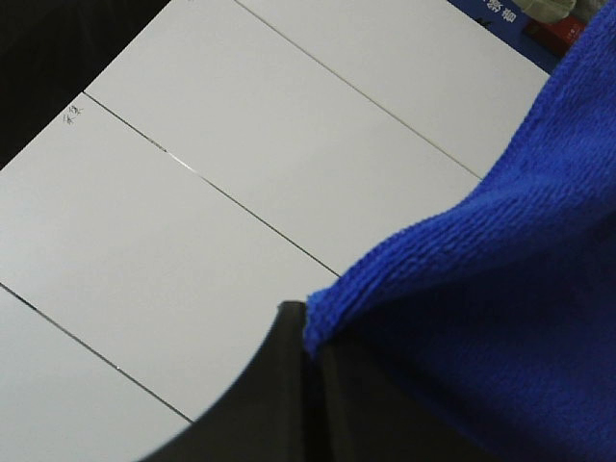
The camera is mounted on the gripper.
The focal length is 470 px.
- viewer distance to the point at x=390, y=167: 108.2 centimetres
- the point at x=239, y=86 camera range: 105.2 centimetres
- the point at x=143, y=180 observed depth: 96.1 centimetres
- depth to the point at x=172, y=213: 95.9 centimetres
